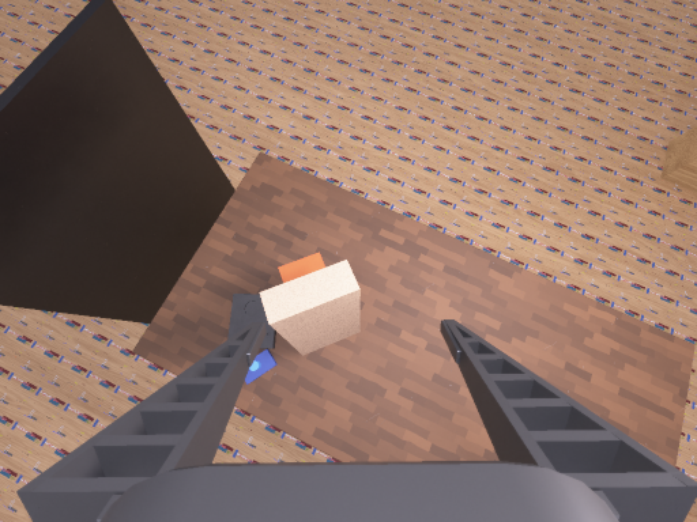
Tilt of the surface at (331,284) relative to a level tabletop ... 11 deg
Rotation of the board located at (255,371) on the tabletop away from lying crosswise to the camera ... 34 deg
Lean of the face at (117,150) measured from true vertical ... 0 deg
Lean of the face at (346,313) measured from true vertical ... 11 deg
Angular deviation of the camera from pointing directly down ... 15 deg
